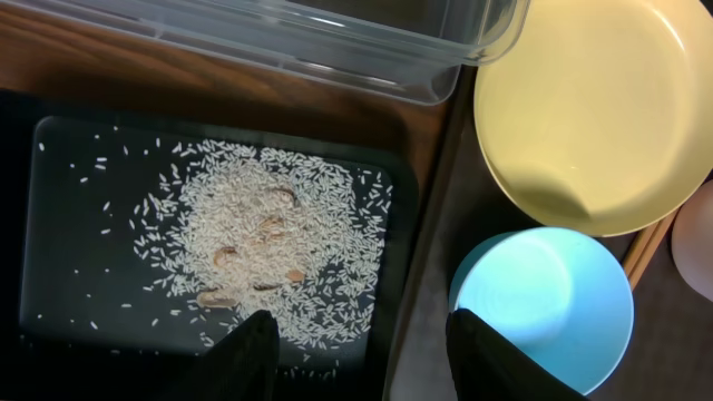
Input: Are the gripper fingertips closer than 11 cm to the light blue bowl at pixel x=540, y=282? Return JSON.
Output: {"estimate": false}
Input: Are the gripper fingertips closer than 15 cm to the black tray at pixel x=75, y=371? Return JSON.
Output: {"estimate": false}
